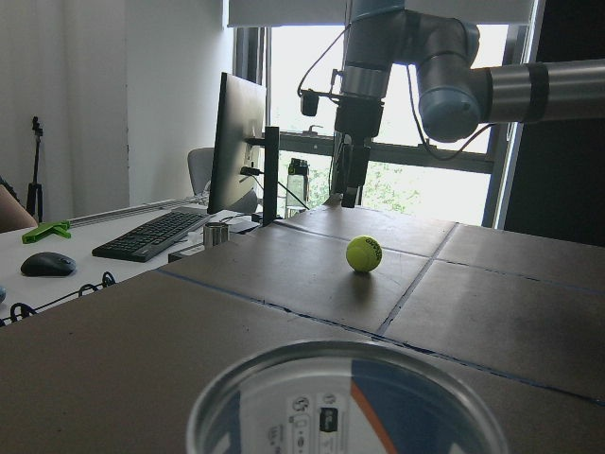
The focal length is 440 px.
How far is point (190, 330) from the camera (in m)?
0.56
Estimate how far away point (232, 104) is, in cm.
101.0
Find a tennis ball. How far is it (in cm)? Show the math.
Position in the image: (364, 251)
Opposite edges: (363, 235), (363, 271)
Span in the image = 271 - 235 = 36 px
Physical span: about 6.6 cm
Depth = focal length * physical span / span in the image = 440 * 6.6 / 36 = 80.7 cm
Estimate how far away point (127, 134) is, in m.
2.23
